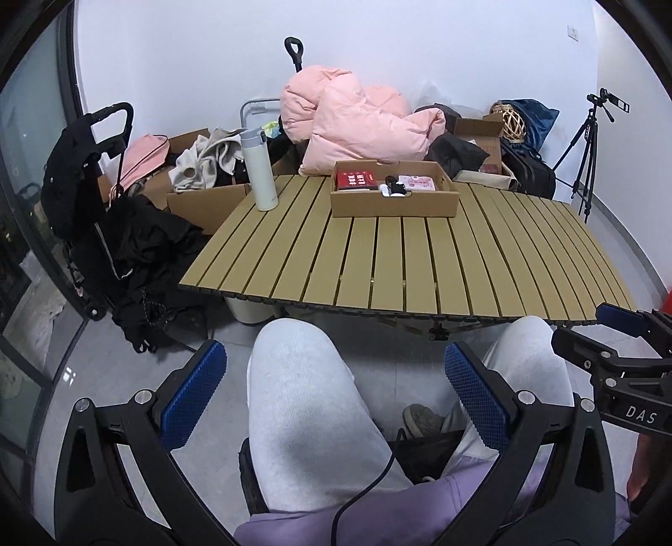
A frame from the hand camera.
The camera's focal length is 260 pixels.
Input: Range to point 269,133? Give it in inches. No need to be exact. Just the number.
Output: 37
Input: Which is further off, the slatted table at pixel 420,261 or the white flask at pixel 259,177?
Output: white flask
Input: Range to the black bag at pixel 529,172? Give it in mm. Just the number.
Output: 659
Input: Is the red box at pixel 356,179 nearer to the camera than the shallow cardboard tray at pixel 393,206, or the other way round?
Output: shallow cardboard tray
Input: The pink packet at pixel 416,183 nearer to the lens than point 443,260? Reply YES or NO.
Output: NO
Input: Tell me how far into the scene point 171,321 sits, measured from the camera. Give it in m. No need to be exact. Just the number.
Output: 0.69
